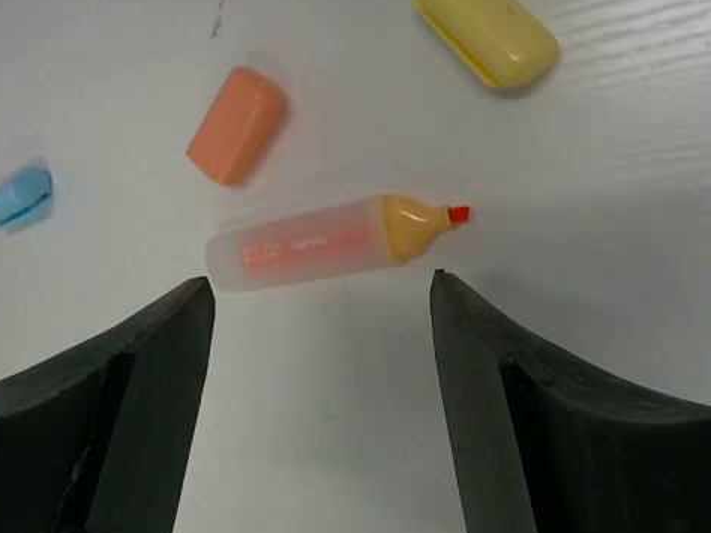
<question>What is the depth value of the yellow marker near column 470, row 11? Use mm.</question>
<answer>164 millimeters</answer>
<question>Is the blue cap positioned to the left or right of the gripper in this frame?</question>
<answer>left</answer>
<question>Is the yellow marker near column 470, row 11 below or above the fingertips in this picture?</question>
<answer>above</answer>
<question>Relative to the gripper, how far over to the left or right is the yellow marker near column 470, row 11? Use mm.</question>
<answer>right 41 millimeters</answer>
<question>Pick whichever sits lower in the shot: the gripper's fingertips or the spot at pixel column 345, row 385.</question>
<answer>the spot at pixel column 345, row 385</answer>
